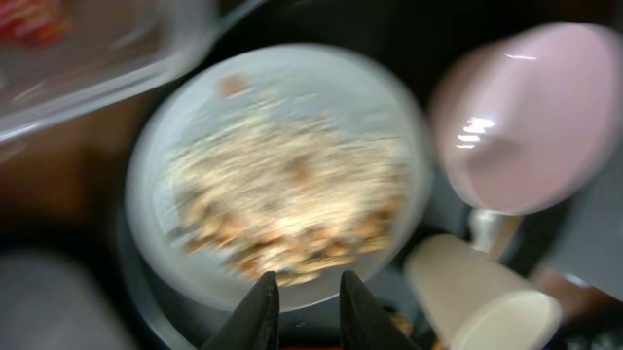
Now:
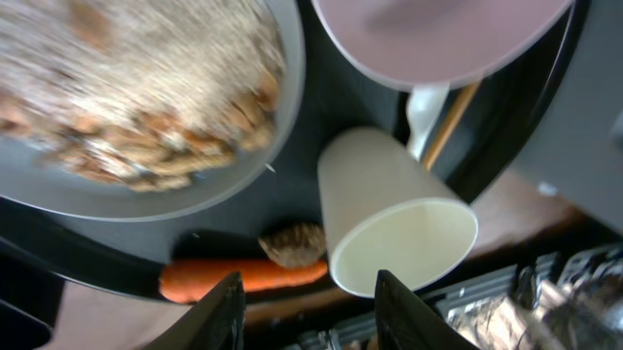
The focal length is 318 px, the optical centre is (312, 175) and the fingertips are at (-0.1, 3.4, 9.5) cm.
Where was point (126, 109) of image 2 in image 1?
[299, 226]
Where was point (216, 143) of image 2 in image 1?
[343, 248]
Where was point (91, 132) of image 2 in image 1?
[268, 243]
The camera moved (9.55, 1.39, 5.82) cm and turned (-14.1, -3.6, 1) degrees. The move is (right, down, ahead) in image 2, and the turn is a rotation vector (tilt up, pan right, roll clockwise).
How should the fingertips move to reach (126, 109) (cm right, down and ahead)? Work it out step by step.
Same point in image 1: (299, 226)
Lens distortion: small
Without the rotation = (299, 226) rotated by (14.1, 3.6, -1) degrees = (319, 147)
Parallax in x = 319 − 126 = 193 px
Pixels from centre = 319 − 312 = 7 px
Depth = (focal length × move right − pixels from centre × move ahead) / parallax = (318 × 9.55 − 7 × 5.82) / 193 = (3036.9 − 40.74) / 193 = 2996.16 / 193 = 15.5 cm
Right of the camera ≈ -9.2 cm
Down from the camera ≈ -3.3 cm
Offset = (right, down, depth) − fingertips = (-9.2, -3.3, 15.5) − (-0.1, 3.4, 9.5) = (-9.1, -6.7, 6.0) cm
Would the fingertips close on that exact spot? no
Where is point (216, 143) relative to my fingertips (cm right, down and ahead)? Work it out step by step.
Same point in image 1: (343, 248)
Lens distortion: small
Without the rotation = (343, 248) rotated by (14.1, 3.6, -1) degrees = (363, 168)
Parallax in x = 363 − 216 = 147 px
Pixels from centre = 363 − 312 = 51 px
Depth = (focal length × move right − pixels from centre × move ahead) / parallax = (318 × 9.55 − 51 × 5.82) / 147 = (3036.9 − 296.82) / 147 = 2740.08 / 147 = 18.6 cm
Right of the camera = (x − centre x) × depth / focal length = (216 − 312) × 18.6 / 318 = -5.6 cm
Down from the camera = (y − centre y) × depth / focal length = (143 − 175) × 18.6 / 318 = -1.9 cm
Offset = (right, down, depth) − fingertips = (-5.6, -1.9, 18.6) − (-0.1, 3.4, 9.5) = (-5.5, -5.3, 9.1) cm
Would the fingertips close on that exact spot? no
